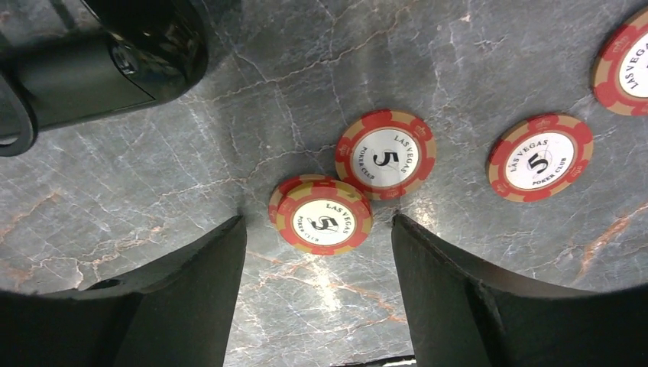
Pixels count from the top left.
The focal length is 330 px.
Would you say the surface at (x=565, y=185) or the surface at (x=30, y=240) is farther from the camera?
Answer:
the surface at (x=30, y=240)
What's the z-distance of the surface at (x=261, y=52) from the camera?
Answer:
approx. 4.4 in
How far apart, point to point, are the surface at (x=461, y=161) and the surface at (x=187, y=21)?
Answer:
approx. 4.3 in
